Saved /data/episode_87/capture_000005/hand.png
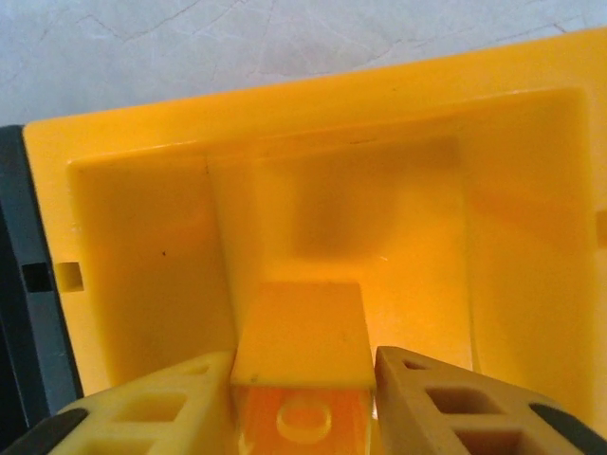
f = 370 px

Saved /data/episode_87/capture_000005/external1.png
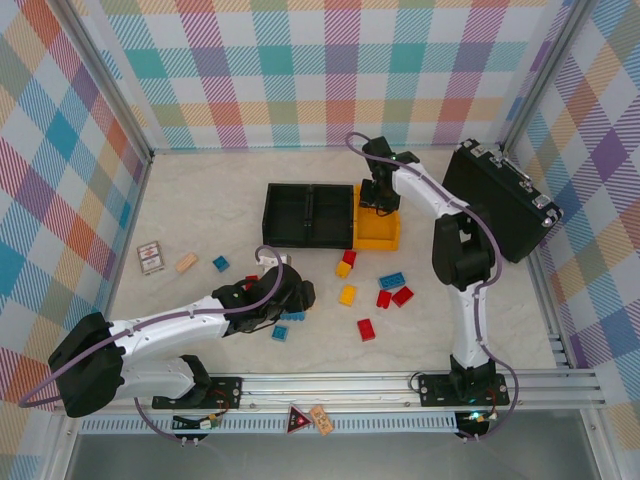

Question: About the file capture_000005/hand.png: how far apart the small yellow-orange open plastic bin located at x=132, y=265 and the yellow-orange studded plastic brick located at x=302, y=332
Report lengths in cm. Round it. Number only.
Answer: 5

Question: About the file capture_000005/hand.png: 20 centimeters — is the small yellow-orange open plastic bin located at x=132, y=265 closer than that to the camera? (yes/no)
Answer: Yes

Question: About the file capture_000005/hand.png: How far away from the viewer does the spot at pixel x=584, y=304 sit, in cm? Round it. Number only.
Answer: 7

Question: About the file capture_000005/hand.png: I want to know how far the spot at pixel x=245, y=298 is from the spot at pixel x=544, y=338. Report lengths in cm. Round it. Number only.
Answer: 11

